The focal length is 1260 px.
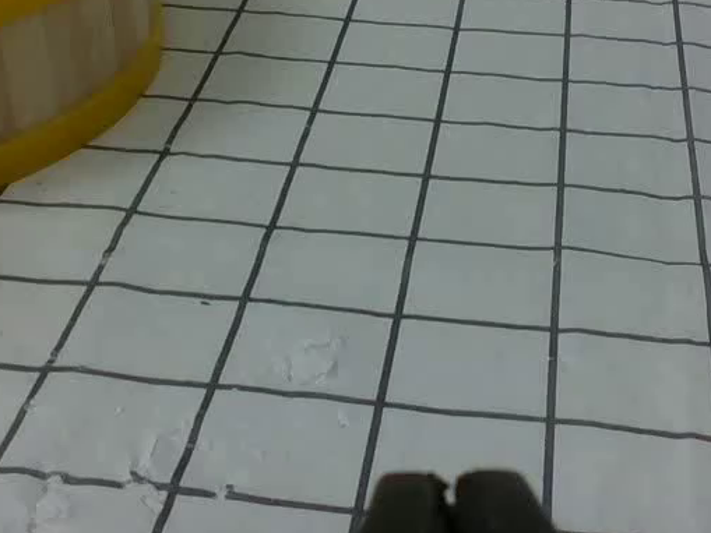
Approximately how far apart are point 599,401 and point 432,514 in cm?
26.2

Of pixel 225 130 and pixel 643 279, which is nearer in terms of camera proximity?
pixel 643 279

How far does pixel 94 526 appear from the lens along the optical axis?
322 millimetres

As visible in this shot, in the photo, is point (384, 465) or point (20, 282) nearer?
point (384, 465)

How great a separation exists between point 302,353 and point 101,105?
0.147 metres

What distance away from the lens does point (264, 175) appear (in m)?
0.449

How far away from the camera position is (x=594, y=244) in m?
0.418

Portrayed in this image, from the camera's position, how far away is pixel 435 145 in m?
0.465

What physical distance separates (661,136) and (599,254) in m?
0.082

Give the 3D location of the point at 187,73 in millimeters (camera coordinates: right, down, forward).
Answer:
(-67, -77, 505)

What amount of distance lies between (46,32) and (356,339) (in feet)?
0.504

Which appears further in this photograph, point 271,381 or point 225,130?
point 225,130

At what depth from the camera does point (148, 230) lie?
42.2 cm

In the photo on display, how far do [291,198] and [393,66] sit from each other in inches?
4.00

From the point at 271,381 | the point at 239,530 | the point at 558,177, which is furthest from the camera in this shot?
the point at 558,177

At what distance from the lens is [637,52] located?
52.6 cm

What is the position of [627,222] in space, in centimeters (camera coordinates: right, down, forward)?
(9.3, -1.5, 42.8)

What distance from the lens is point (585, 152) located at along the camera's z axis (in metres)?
0.463

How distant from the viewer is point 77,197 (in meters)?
0.436

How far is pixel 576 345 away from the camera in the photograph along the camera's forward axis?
14.84 inches

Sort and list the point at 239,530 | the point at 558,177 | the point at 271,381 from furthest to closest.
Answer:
1. the point at 558,177
2. the point at 271,381
3. the point at 239,530

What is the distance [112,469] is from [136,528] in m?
0.022

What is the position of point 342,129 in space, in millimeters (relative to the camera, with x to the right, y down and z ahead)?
(-5, -52, 474)
